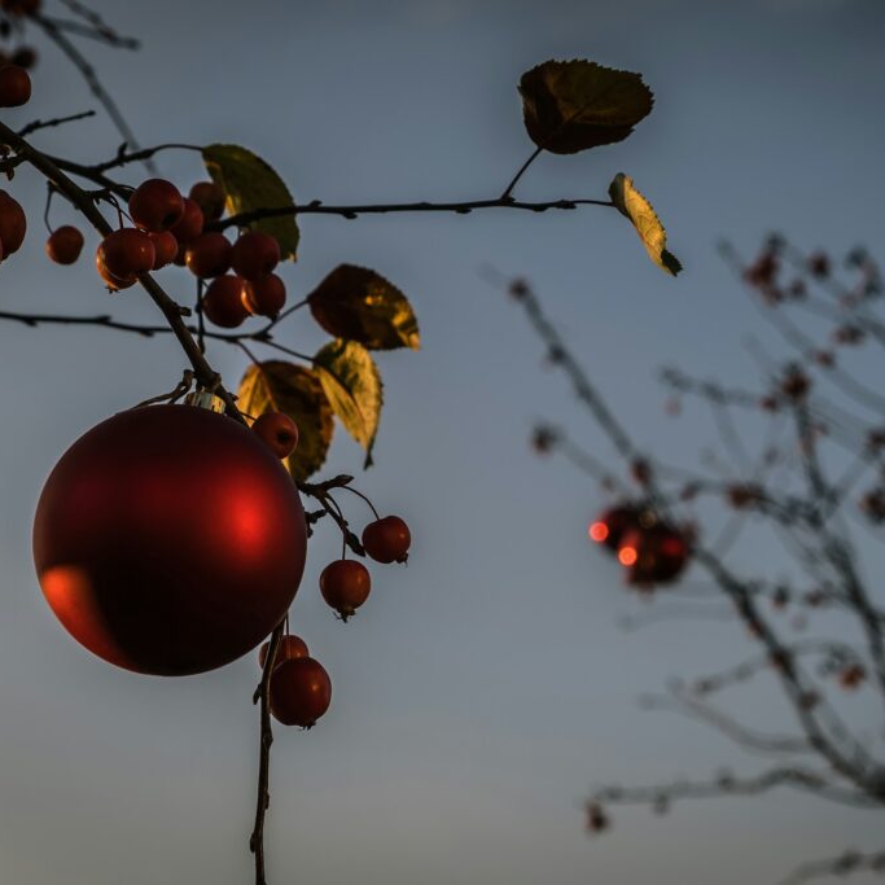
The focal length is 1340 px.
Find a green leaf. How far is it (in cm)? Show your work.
Location: (581, 105)
Opposite edges: (521, 106), (653, 103)
Span in the image = √((653 − 521)² + (106 − 103)²) = 132 px
Physical span ≈ 3.9 cm
Distance = focal length × physical span / span in the image = 1340 × 3.9 / 132 = 39.6 cm
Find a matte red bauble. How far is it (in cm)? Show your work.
Location: (169, 539)
Opposite edges: (38, 507), (301, 573)
Span in the image = √((301 − 38)² + (573 − 507)²) = 271 px
Physical span ≈ 6.6 cm
Distance = focal length × physical span / span in the image = 1340 × 6.6 / 271 = 32.6 cm
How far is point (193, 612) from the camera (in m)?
0.326
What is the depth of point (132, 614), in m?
0.324
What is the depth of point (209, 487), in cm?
32.6
